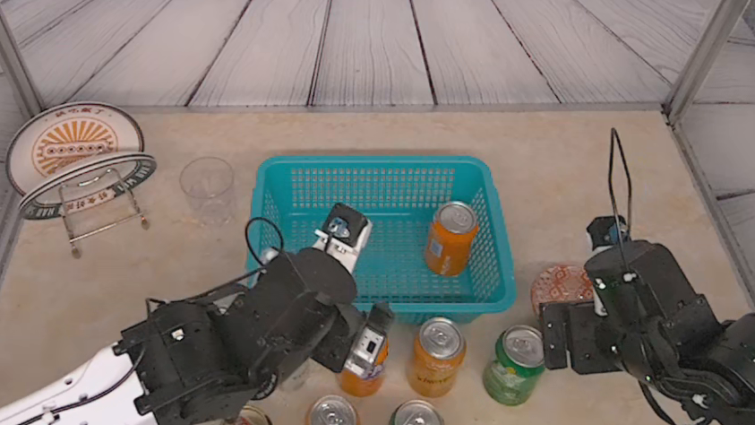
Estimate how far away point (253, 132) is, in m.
1.214
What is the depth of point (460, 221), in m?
0.936
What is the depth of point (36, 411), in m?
0.444
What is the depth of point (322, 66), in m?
1.200
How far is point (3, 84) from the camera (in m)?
1.177
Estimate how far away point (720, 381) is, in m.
0.477
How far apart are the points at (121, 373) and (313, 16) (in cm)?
76.8
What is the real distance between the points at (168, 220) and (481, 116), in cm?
58.7
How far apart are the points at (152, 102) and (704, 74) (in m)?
0.990
